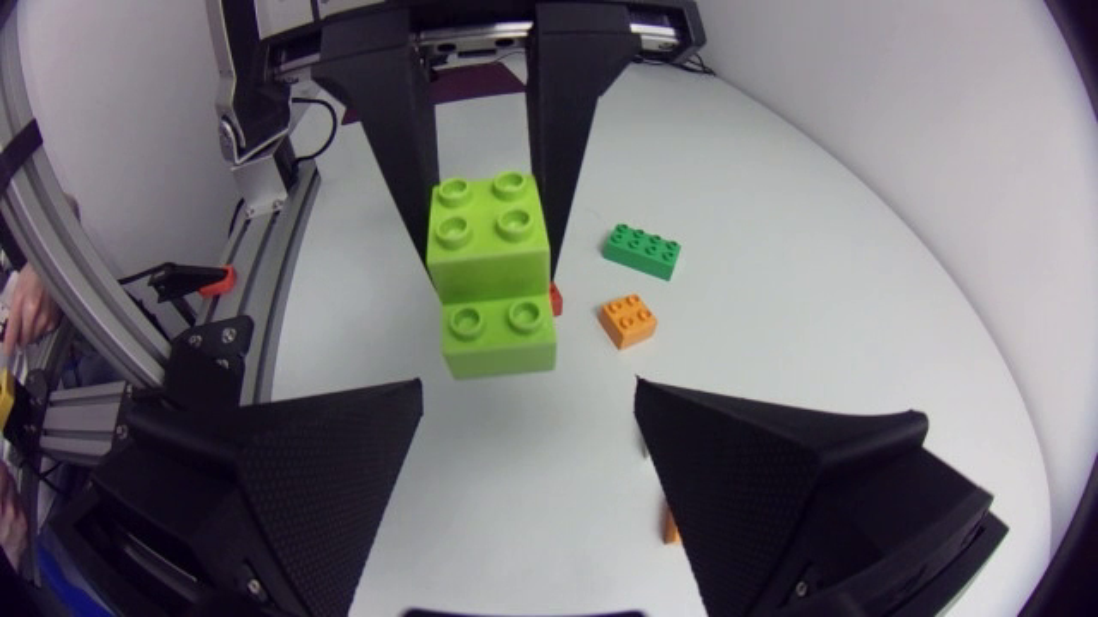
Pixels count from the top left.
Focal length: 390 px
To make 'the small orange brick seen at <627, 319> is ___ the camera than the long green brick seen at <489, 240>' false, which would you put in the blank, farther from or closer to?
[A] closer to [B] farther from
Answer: A
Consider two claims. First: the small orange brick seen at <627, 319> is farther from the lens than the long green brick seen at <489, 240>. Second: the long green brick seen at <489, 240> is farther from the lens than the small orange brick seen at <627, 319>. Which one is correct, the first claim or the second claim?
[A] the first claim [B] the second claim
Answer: A
